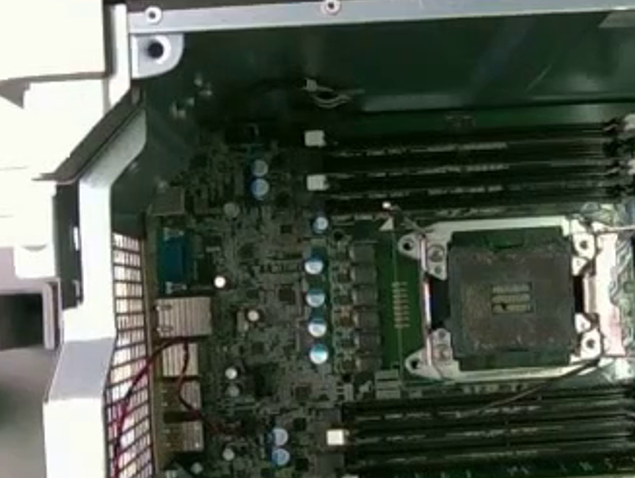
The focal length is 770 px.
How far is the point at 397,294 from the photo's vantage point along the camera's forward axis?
1.182 feet

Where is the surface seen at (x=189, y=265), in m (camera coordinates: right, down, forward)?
(-0.059, 0.012, 0.362)

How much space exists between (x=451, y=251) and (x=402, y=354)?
0.174ft

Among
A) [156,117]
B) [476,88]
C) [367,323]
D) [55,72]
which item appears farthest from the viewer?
[367,323]

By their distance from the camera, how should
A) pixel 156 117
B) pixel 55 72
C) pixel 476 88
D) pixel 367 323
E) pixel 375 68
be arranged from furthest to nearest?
1. pixel 367 323
2. pixel 476 88
3. pixel 375 68
4. pixel 156 117
5. pixel 55 72

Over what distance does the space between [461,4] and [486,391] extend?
0.20 metres

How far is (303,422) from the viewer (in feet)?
1.17

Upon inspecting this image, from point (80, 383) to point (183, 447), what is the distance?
0.454 ft

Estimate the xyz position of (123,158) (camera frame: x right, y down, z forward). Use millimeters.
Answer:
(-57, -24, 231)

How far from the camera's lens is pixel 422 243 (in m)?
0.36

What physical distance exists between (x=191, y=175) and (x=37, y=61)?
152mm

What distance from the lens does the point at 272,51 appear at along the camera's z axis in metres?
0.25

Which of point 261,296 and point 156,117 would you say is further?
point 261,296

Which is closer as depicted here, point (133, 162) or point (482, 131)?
point (133, 162)

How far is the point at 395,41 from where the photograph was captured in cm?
24.6

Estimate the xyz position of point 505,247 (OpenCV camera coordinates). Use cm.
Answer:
(8.8, 0.4, 35.9)

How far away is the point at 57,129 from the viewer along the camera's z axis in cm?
22.0

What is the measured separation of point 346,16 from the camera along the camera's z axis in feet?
0.72

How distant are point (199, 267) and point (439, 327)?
0.12 metres

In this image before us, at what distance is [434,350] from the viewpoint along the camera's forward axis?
1.166 ft

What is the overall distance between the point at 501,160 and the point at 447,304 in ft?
0.24

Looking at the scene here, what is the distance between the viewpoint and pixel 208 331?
13.05 inches
